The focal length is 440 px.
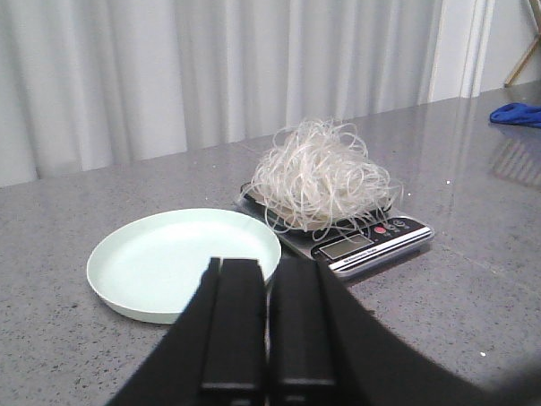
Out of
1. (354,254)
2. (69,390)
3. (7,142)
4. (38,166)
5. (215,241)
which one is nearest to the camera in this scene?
(69,390)

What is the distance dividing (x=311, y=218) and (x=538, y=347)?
21.6 cm

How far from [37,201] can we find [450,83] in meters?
1.001

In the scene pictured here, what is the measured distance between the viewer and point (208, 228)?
19.99 inches

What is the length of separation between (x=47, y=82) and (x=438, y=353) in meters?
0.626

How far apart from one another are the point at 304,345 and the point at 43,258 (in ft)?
1.499

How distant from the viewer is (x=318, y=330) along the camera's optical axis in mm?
89

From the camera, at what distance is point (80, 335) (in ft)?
1.185

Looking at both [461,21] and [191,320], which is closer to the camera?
[191,320]

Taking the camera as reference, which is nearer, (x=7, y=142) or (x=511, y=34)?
(x=7, y=142)

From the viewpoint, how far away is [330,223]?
44.1 cm

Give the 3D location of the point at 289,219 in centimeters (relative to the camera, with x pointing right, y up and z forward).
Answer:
(2.0, -1.7, 45.6)

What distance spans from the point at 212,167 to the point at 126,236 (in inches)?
10.25

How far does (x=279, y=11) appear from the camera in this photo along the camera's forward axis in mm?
819

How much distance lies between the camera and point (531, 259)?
1.480ft

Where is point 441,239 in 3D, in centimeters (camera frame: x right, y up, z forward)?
(18.8, -4.0, 48.8)

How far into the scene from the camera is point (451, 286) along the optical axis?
1.355ft

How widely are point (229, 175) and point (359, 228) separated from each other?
0.911 feet

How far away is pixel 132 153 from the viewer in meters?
0.770

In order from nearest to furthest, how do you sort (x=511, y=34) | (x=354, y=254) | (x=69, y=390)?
(x=69, y=390)
(x=354, y=254)
(x=511, y=34)

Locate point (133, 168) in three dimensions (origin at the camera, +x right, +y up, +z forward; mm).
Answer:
(-223, 57, 716)

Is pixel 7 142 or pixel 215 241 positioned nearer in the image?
pixel 215 241

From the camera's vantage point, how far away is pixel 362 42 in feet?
3.119
